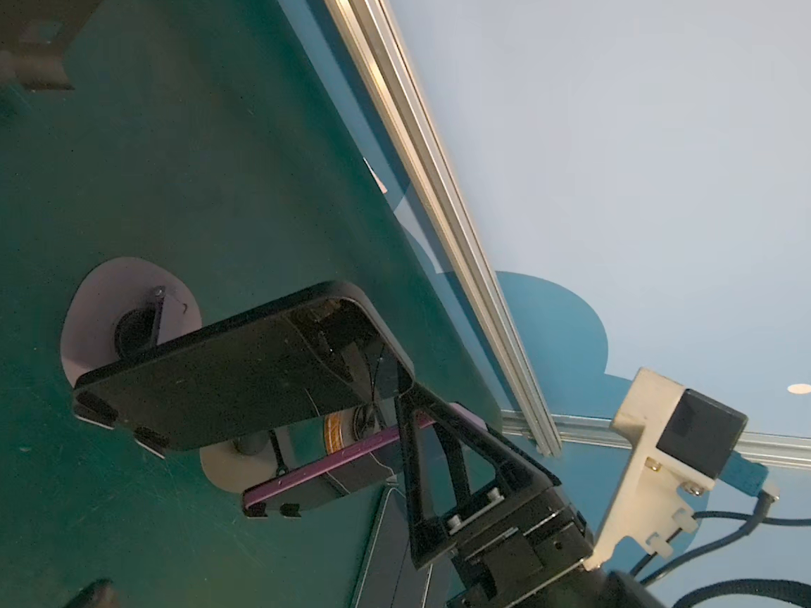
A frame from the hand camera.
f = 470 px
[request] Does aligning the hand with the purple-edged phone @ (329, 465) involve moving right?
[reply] No.
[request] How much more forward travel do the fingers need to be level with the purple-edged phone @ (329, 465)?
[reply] 14.1cm.
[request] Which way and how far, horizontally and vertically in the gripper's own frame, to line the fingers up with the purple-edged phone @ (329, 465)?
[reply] 1.4cm left, then 9.5cm down.
